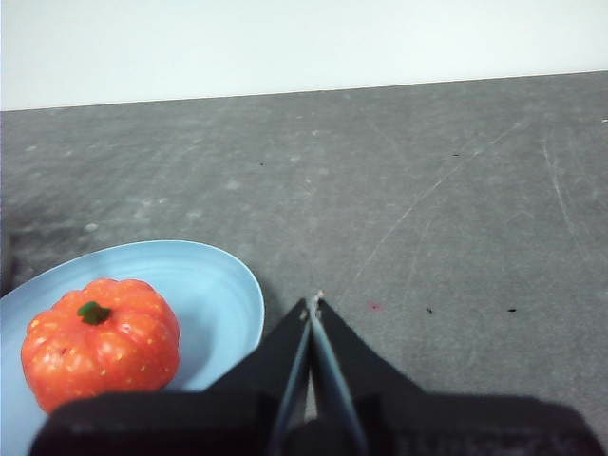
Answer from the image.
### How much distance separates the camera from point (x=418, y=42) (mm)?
685 millimetres.

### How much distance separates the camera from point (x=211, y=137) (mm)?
600 millimetres.

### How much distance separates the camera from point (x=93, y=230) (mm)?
419 millimetres.

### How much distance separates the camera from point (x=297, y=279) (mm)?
330 millimetres.

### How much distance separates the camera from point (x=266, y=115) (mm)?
656 millimetres.

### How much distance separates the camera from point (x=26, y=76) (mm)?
783 millimetres.

